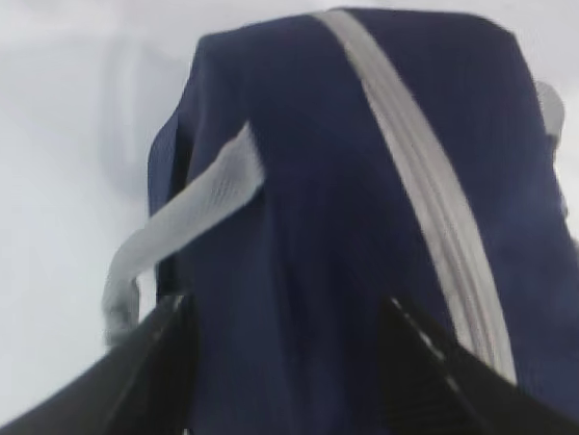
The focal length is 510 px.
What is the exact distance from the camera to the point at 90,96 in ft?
1.15

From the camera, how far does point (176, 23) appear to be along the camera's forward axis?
1.220 ft

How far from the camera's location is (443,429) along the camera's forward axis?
7.9cm

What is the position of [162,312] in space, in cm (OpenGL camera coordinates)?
(-2.6, -1.9, -10.4)

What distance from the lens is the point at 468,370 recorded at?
8.5cm

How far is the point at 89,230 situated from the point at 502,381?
1.000 ft

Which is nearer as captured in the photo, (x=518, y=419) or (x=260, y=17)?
(x=518, y=419)

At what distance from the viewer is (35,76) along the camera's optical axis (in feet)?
1.14

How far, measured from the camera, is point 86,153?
345 millimetres

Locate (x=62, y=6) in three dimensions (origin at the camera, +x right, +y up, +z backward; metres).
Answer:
(-0.161, 0.150, -0.358)

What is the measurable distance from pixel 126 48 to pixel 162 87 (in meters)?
0.04

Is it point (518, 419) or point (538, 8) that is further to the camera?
point (538, 8)

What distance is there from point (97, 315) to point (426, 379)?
0.29 metres

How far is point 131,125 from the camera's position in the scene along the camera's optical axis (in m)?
0.35

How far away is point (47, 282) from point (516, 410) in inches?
12.48

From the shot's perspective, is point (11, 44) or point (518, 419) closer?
point (518, 419)

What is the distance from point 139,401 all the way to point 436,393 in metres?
0.05

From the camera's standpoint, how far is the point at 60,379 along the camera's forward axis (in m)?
0.32

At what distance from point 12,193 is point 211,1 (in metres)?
0.20

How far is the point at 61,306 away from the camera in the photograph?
329mm

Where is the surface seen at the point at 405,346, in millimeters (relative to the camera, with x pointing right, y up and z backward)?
(22, -24, -98)
